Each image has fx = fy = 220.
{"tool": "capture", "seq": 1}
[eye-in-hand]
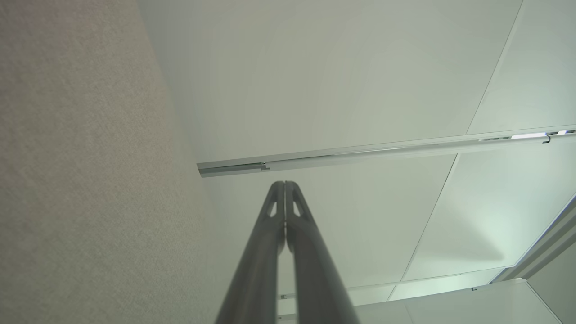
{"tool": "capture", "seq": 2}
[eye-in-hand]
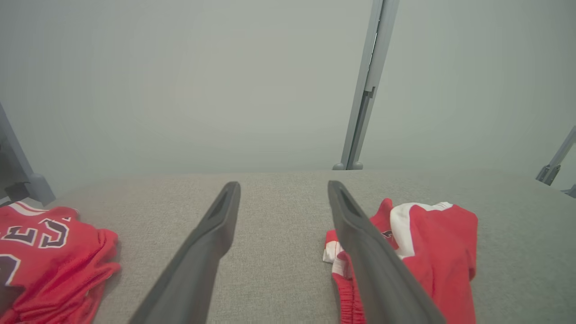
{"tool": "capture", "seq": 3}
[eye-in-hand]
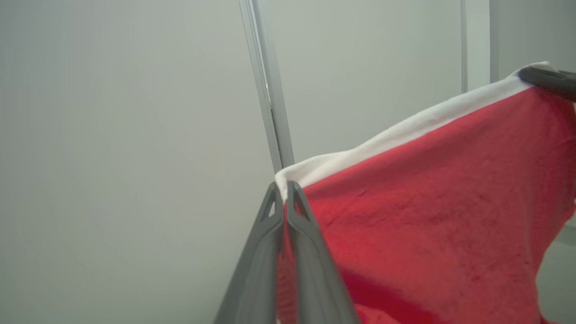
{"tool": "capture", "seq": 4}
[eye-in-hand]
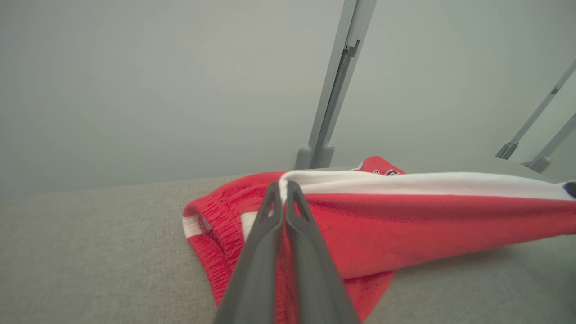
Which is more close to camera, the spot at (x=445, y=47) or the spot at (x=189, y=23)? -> The spot at (x=189, y=23) is the nearer one.
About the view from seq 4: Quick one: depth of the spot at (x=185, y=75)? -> I'd say 40.0 cm.
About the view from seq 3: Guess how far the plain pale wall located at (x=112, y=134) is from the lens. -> The depth is 45.7 cm.
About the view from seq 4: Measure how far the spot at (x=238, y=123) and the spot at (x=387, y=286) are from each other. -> About 42.4 cm apart.
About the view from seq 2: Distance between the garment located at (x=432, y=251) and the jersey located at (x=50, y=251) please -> Approximately 35.9 cm.
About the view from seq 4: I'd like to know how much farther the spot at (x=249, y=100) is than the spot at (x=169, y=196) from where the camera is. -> 25.0 cm, approximately.
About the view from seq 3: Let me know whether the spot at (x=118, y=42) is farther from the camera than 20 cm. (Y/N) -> Y
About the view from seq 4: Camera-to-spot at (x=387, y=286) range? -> Roughly 17.3 cm.
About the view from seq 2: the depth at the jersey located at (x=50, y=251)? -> 19.7 cm.
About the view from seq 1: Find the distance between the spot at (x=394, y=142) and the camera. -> The depth is 81.5 cm.
